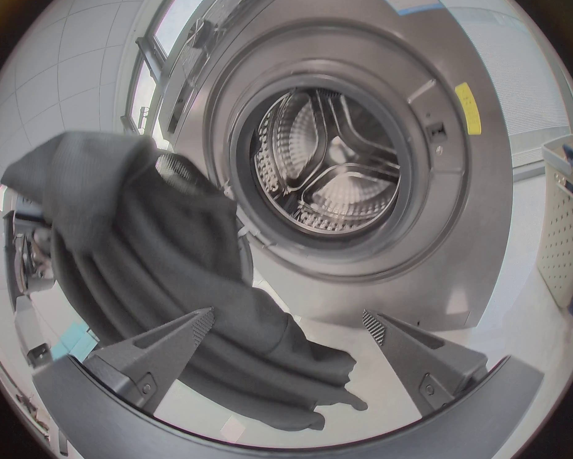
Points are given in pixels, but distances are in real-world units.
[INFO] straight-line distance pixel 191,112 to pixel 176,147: 133 millimetres
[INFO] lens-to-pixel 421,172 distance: 153 millimetres
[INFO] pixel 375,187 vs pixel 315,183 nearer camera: Pixel 375,187
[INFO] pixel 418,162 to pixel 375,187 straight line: 338 millimetres
